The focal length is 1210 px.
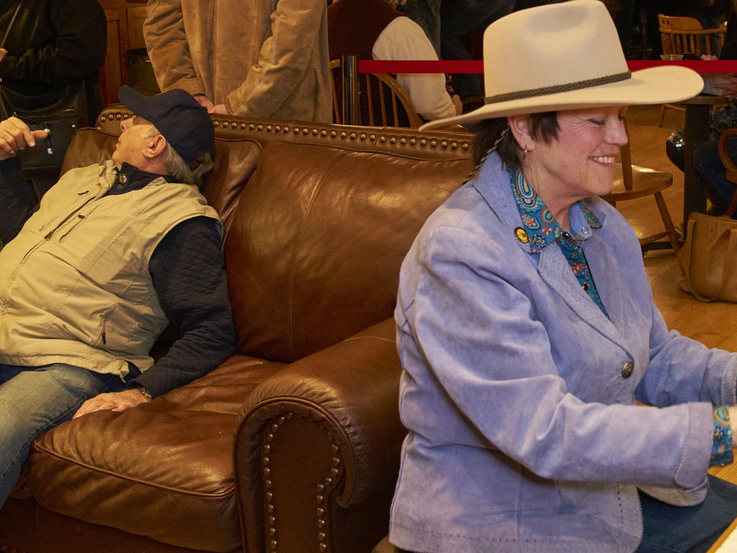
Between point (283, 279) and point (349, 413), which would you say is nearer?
point (349, 413)

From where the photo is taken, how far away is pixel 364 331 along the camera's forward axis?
8.64ft

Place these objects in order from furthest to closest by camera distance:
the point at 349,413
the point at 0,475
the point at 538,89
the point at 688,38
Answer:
the point at 688,38 > the point at 0,475 > the point at 349,413 > the point at 538,89

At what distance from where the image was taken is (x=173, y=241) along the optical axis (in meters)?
2.77

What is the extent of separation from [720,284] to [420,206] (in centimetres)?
219

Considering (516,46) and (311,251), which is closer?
(516,46)

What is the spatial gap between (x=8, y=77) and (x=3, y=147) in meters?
1.33

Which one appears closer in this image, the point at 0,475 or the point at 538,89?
the point at 538,89

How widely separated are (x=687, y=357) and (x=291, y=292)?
4.07 feet

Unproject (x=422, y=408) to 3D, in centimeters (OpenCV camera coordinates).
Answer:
(8, 18, 168)

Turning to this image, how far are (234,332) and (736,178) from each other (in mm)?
2424

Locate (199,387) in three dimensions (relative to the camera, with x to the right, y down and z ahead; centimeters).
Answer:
(-37, 25, 285)

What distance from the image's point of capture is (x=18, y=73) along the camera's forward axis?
14.1 feet

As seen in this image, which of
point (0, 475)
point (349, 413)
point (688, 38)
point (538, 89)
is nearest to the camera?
point (538, 89)

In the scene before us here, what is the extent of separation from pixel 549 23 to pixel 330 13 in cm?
344

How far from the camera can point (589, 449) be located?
1.50 metres

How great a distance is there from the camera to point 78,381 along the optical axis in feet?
9.00

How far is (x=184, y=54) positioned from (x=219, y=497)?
6.38 ft

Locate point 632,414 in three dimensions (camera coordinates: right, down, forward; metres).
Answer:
(0.33, 0.17, 1.51)

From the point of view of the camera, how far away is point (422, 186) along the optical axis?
2.76 meters

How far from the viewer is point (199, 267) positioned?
2.78 metres

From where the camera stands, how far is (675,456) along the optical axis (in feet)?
4.87

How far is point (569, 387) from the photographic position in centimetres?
167
